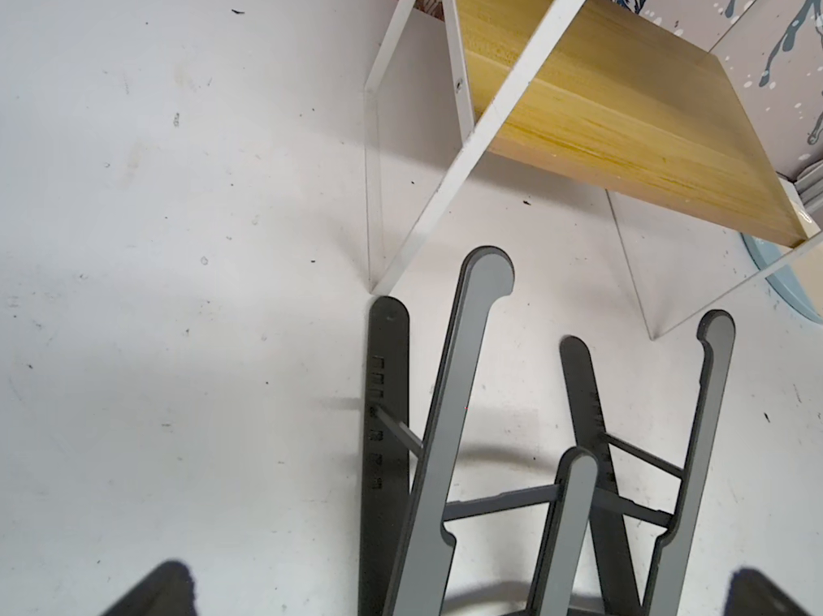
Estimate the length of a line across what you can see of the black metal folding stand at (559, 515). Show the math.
Real span: about 20.5 cm
Opposite edges: (362, 510), (695, 520)
Span in pixels = sqrt((695 - 362)^2 + (520 - 510)^2) = 333 px
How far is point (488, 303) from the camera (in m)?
0.272
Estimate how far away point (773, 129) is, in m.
0.874
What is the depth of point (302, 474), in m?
0.315
